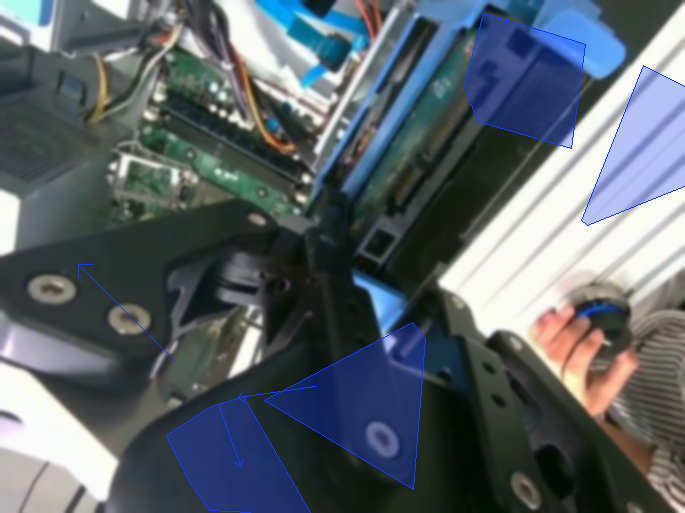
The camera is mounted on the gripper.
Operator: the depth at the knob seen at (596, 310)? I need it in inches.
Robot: 17.3 in.
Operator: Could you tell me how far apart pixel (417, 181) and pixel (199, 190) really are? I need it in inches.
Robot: 13.4 in.
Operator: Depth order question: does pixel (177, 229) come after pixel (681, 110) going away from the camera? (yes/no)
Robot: No.
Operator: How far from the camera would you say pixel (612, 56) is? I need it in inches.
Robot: 3.7 in.
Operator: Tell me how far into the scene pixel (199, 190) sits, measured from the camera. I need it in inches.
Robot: 16.5 in.
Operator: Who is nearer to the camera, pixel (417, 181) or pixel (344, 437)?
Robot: Pixel (344, 437).
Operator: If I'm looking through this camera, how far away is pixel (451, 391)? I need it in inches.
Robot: 3.7 in.
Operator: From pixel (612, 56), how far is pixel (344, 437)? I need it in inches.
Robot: 3.9 in.
